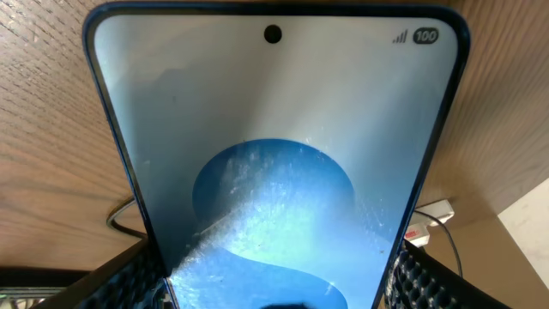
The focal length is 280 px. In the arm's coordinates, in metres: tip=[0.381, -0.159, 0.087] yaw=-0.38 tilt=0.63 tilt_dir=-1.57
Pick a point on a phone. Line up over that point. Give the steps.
Phone: pixel (277, 102)
Spot straight below the gripper: (273, 253)
Offset right in the picture ≈ 0.008 m
Offset up in the picture ≈ 0.051 m
Picture right, in the arm's axes = (cos(yaw), sin(yaw)) = (cos(-0.38), sin(-0.38)) = (0.929, -0.371)
Picture up, in the arm's axes = (-sin(yaw), cos(yaw)) = (0.371, 0.929)
Move = offset right * picture right + offset up * picture up = 0.008 * (0.929, -0.371) + 0.051 * (0.371, 0.929) = (0.026, 0.044) m
New position = tip + move = (0.381, -0.159) + (0.026, 0.044) = (0.407, -0.115) m
Length of the move = sqrt(0.026^2 + 0.044^2) = 0.051 m
Lined up before the move (within 0.02 m)? 0.051 >= 0.02, so no
